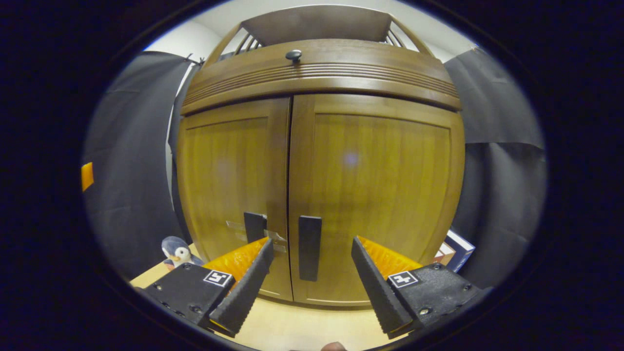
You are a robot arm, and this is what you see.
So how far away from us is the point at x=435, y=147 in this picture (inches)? Depth: 6.7 inches.
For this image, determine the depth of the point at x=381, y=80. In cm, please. 16.3 centimetres or so.
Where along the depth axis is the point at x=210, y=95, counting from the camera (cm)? 21.5 centimetres.
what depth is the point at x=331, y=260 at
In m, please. It's 0.234 metres away.
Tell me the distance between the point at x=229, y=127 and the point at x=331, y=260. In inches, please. 12.1 inches
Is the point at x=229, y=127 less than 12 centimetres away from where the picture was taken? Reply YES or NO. NO
